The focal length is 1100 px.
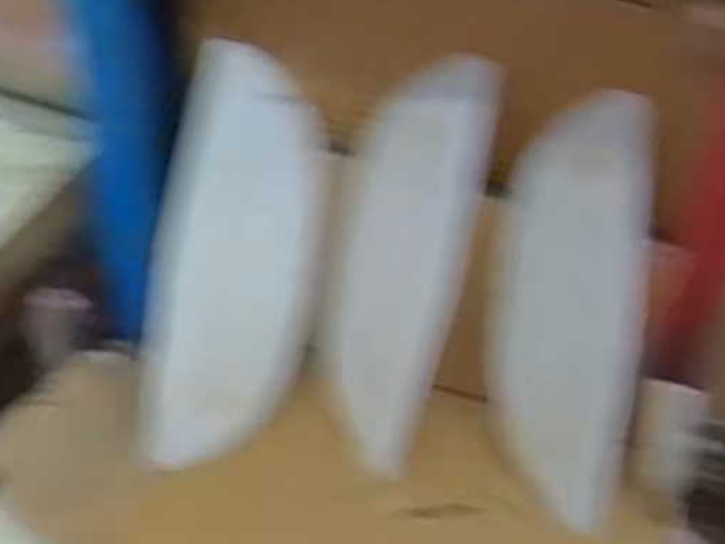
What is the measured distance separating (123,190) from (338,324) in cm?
13.2

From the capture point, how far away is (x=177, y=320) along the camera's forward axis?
0.575 metres

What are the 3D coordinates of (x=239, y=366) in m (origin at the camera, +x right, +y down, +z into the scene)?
(-0.064, 0.049, 0.576)

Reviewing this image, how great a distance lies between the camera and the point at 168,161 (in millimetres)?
579

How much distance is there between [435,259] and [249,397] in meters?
0.122

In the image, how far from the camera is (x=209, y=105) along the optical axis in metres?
0.567

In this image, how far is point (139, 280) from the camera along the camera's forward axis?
23.16 inches

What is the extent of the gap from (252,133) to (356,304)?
0.103 metres

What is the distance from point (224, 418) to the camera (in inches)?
22.66

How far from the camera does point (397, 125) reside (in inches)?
22.05

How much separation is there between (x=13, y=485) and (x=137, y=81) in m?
0.215

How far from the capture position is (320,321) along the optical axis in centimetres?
59.1

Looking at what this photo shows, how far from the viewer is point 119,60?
0.559 meters

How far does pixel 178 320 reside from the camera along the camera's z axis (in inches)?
22.65

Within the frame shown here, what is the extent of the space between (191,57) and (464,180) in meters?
0.154

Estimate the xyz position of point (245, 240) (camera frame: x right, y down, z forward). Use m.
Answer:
(-0.061, -0.016, 0.574)

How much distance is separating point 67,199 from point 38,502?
190 millimetres

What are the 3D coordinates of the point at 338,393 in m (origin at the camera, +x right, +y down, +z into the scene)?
(-0.013, 0.063, 0.578)
